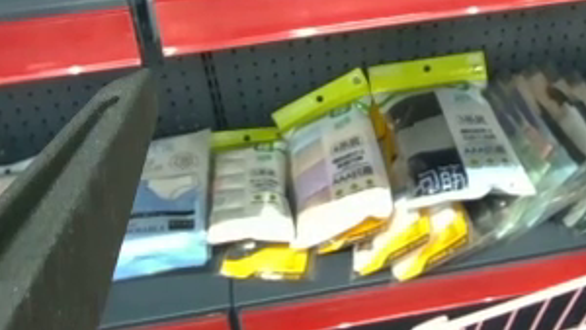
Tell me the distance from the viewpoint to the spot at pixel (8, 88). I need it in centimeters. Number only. 86.2
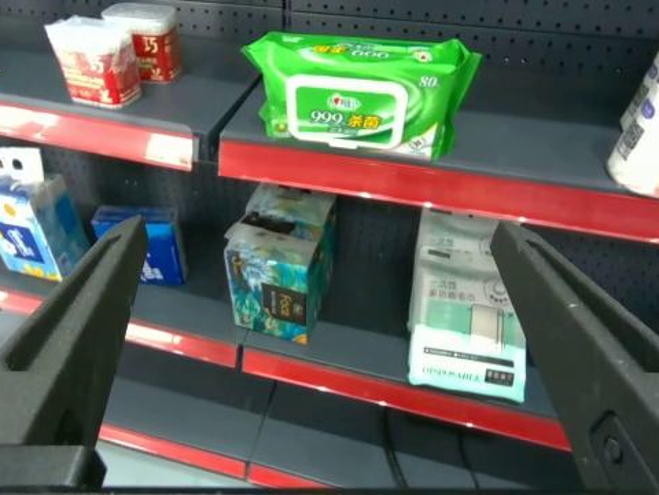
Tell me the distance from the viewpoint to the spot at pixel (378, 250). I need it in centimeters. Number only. 93.7
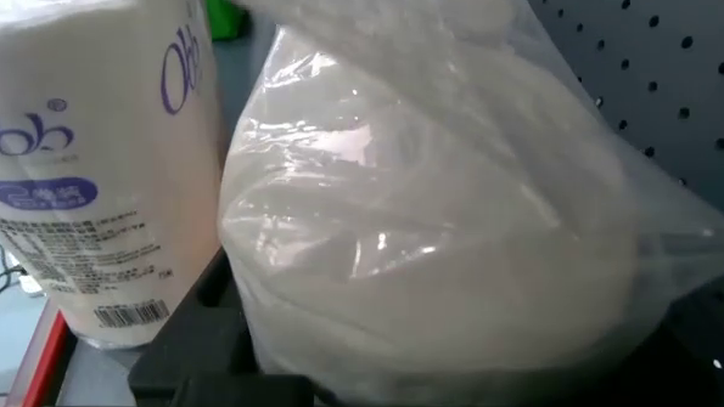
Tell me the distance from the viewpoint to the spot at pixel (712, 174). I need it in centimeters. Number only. 19.9
